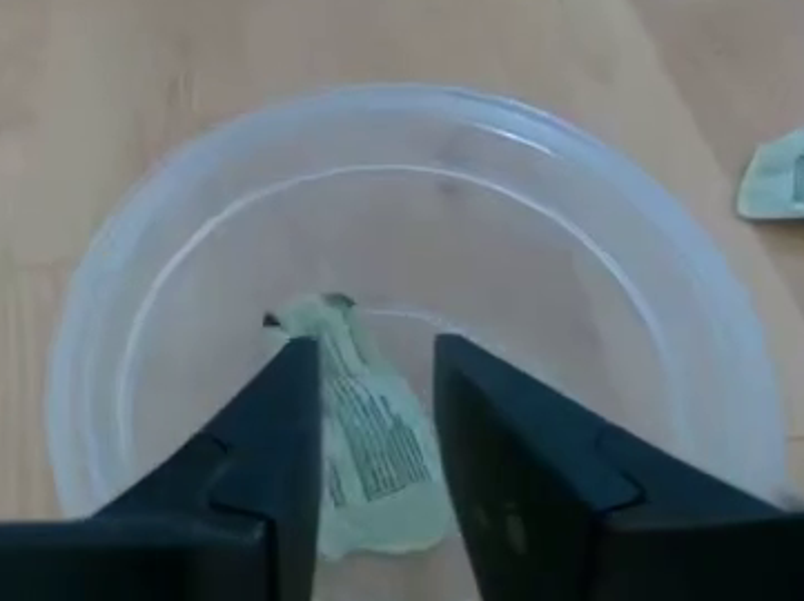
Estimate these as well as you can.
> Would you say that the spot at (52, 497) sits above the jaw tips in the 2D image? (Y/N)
N
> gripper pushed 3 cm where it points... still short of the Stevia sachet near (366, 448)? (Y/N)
N
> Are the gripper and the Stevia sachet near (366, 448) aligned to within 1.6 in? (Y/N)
Y
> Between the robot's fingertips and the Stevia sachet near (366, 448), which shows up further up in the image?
the robot's fingertips
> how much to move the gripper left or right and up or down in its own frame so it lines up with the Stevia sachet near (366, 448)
right 0.1 cm, then down 2.5 cm
